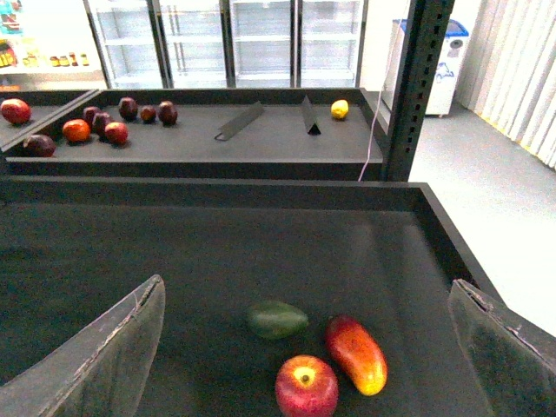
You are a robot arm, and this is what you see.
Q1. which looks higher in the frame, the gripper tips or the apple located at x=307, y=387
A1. The gripper tips.

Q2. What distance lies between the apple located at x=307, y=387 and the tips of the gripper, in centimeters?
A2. ~38 centimeters.

